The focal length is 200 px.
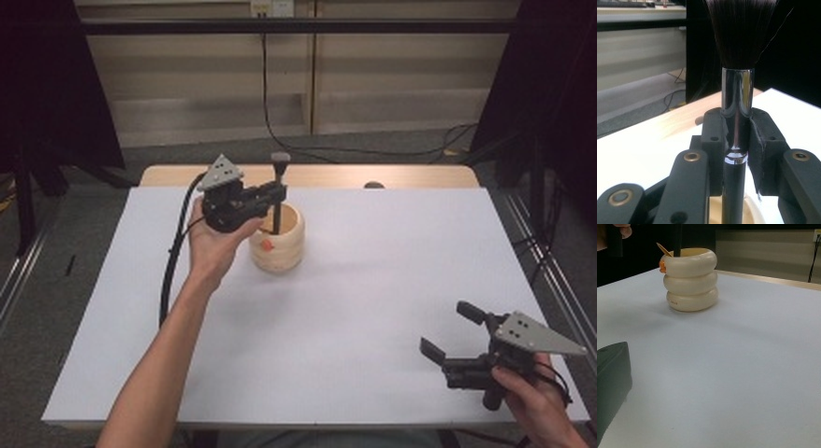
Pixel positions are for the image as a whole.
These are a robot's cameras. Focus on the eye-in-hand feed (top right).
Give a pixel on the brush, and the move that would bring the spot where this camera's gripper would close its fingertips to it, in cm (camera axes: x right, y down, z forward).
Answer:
(737, 93), offset (-0.1, -1.5, -2.7)

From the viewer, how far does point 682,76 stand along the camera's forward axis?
2.093 metres

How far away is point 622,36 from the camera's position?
51.45 inches

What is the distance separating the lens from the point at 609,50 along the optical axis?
1.284 m

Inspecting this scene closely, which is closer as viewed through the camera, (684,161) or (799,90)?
(684,161)

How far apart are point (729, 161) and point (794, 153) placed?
3.3cm

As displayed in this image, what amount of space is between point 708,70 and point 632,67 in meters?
0.536

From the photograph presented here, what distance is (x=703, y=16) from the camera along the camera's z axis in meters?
1.217

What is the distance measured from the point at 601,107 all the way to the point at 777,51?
1317mm

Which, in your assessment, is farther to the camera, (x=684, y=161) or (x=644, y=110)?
(x=644, y=110)

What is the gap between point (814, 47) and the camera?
944 millimetres

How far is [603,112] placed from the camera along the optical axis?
5.077 feet

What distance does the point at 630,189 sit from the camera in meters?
0.059

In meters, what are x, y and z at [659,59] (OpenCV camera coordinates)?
(-0.385, -0.409, 1.582)

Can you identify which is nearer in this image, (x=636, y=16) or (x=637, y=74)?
(x=636, y=16)

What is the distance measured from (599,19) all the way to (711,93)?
889 mm

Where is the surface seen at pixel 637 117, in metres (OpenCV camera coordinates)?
(-0.553, 0.040, 1.591)

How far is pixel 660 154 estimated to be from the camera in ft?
1.071
